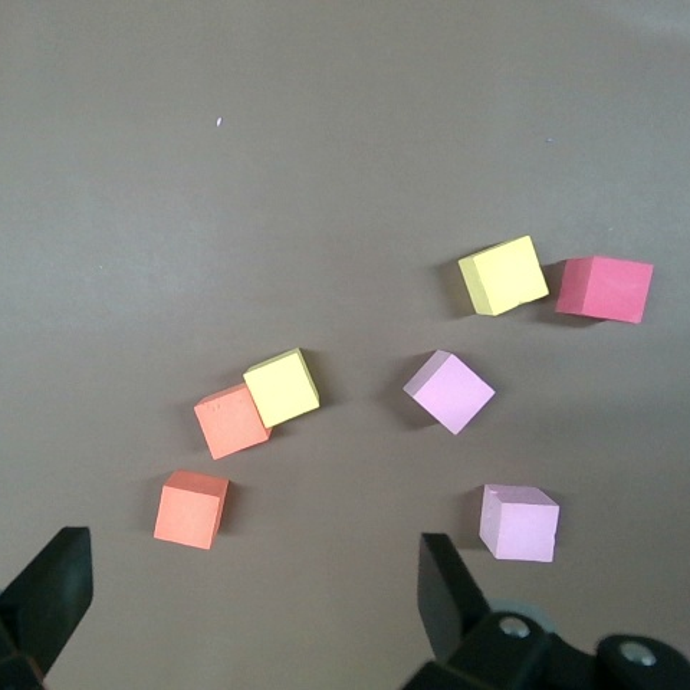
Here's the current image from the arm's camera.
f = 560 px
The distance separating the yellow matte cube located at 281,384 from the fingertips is 404 mm.
